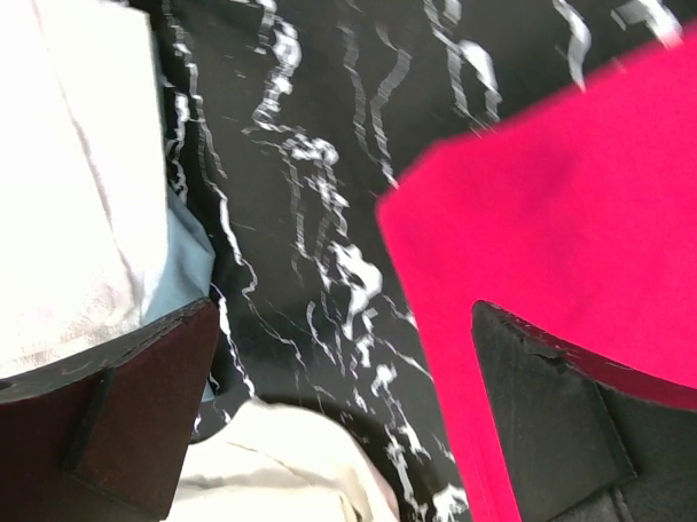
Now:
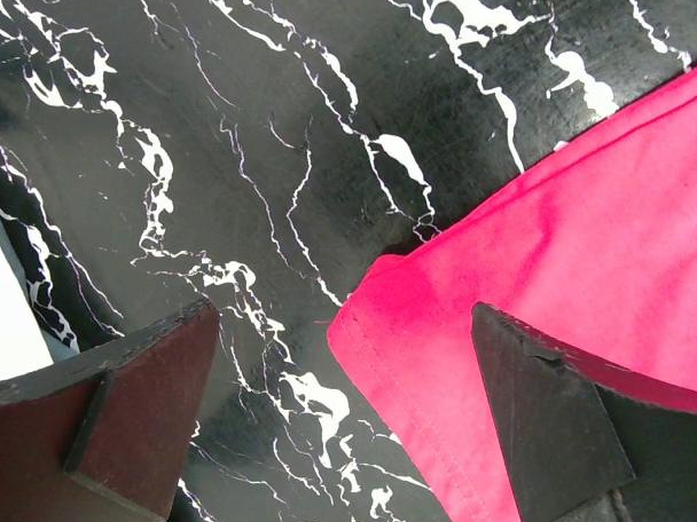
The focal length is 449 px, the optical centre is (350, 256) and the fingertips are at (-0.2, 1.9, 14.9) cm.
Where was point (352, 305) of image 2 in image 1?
[401, 198]
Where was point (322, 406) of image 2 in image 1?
[358, 279]
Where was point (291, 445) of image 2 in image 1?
[323, 312]
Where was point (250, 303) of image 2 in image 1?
[327, 179]
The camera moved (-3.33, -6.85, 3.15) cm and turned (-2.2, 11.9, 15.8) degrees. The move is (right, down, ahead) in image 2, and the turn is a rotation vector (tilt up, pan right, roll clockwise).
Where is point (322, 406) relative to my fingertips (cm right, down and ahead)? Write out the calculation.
Match in image 1: (358, 279)
Lens distortion: small
With the camera's turn undone = (358, 279) rotated by (2.2, -11.9, -15.8) degrees = (269, 272)
Parallax in y = 272 − 406 = -134 px
Pixels from centre = 272 − 256 = 16 px
Depth = (focal length × move down − pixels from centre × move ahead) ÷ parallax = (449 × (-6.85) − 16 × 3.15) ÷ (-134) = (-3075.65 − 50.4) ÷ (-134) = -3126.05 ÷ (-134) = 23.3 cm
Right of the camera = (x − centre x) × depth ÷ focal length = (322 − 350) × 23.3 ÷ 449 = -1.5 cm
Down from the camera = (y − centre y) × depth ÷ focal length = (406 − 256) × 23.3 ÷ 449 = 7.8 cm
Offset = (right, down, depth) − fingertips = (-1.5, 7.8, 23.3) − (-0.2, 1.9, 14.9) = (-1.3, 5.9, 8.4) cm
If I closed now, would that point be between the fingertips? no
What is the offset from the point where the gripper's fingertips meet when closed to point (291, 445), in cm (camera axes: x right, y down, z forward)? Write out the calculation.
Match in image 1: (323, 312)
Lens distortion: small
With the camera's turn undone = (323, 312) rotated by (2.2, -11.9, -15.8) degrees = (243, 315)
Parallax in y = 315 − 445 = -130 px
Pixels from centre = 315 − 256 = 59 px
Depth = (focal length × move down − pixels from centre × move ahead) ÷ parallax = (449 × (-6.85) − 59 × 3.15) ÷ (-130) = (-3075.65 − 185.85) ÷ (-130) = -3261.5 ÷ (-130) = 25.1 cm
Right of the camera ≈ -3.3 cm
Down from the camera ≈ 10.8 cm
Offset = (right, down, depth) − fingertips = (-3.3, 10.8, 25.1) − (-0.2, 1.9, 14.9) = (-3.1, 8.9, 10.2) cm
If I closed now, would that point be between the fingertips? no
